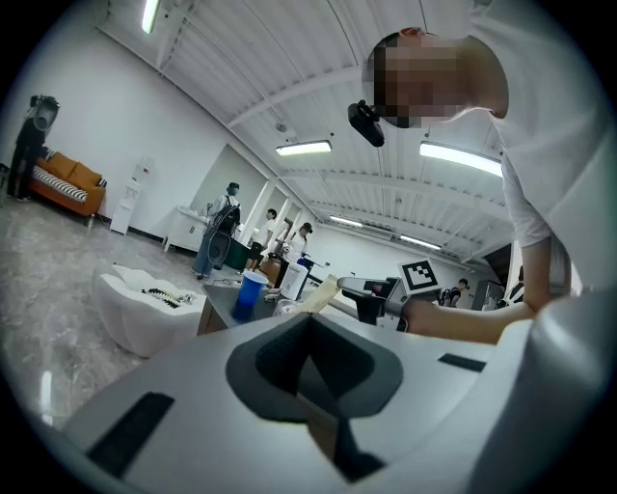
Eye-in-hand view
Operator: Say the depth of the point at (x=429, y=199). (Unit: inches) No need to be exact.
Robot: 91 inches.
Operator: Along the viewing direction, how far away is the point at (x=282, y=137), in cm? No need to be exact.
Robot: 248 centimetres.
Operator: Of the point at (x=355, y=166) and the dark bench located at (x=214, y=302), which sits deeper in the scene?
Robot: The point at (x=355, y=166).
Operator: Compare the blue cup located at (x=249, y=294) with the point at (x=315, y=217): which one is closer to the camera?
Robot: The blue cup located at (x=249, y=294).
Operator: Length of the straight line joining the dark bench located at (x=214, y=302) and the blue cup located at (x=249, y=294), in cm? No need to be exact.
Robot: 9 centimetres.
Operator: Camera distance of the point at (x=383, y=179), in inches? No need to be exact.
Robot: 96 inches.
